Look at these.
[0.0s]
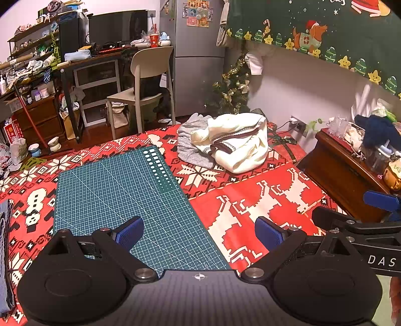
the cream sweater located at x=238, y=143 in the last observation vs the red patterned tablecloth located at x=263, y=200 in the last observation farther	The cream sweater
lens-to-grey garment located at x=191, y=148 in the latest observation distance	47.3 cm
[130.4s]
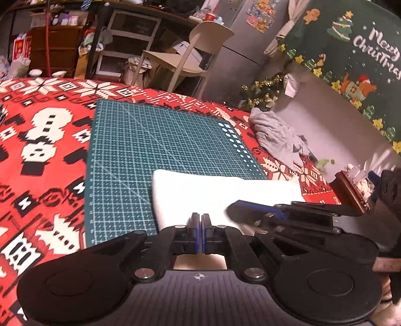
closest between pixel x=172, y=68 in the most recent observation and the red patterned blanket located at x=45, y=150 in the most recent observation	The red patterned blanket located at x=45, y=150 in the most recent observation
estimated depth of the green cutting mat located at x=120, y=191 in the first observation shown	38.3 cm
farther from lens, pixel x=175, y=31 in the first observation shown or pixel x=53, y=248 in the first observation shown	Pixel x=175, y=31 in the first observation shown
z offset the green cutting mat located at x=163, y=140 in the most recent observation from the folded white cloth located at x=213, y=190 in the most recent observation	7.3 cm
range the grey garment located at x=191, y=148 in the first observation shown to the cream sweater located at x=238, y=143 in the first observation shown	12.1 cm
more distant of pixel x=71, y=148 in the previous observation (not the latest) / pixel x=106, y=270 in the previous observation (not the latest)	Pixel x=71, y=148 in the previous observation (not the latest)
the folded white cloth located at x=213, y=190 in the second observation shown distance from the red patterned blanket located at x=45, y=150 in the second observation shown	21.4 cm
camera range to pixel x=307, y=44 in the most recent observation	94.9 cm
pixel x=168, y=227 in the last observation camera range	11.3 cm
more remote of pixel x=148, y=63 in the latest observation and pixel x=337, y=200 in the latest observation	Pixel x=148, y=63 in the latest observation
